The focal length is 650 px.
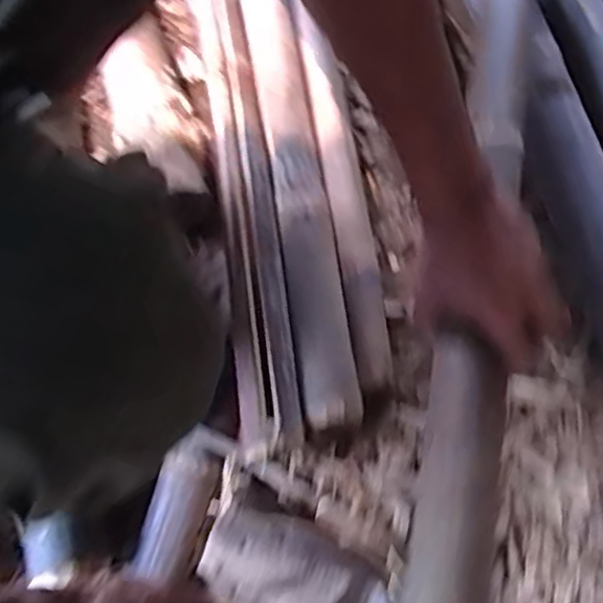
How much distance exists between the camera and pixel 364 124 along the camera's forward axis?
2.350 feet

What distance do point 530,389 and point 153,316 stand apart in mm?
429

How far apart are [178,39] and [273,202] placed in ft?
0.881

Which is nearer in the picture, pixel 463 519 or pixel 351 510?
pixel 463 519

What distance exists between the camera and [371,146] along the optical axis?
2.313 ft

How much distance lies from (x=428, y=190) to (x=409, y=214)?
11.63 inches

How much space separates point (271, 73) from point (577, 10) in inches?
13.44

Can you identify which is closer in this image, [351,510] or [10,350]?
[10,350]

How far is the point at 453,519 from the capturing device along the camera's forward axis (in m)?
0.392

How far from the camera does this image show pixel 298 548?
21.75 inches

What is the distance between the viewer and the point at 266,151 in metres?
0.663

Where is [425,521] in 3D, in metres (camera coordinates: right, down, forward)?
(0.079, 0.136, 0.405)

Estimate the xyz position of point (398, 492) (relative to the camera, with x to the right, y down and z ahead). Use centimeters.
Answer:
(8.8, 16.7, 57.7)

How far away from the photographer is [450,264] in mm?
409

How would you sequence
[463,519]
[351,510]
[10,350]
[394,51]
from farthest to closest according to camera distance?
1. [351,510]
2. [463,519]
3. [394,51]
4. [10,350]

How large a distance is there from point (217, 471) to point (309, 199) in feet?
0.872

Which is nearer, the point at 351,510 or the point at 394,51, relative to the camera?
the point at 394,51

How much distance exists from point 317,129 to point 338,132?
2.2cm

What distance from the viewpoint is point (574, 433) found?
0.572m

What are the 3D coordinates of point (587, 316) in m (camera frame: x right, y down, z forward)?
(0.272, 0.015, 0.582)

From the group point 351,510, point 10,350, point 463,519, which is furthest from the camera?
point 351,510

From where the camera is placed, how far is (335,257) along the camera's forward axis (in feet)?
2.049

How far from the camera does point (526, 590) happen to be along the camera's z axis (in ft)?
1.805
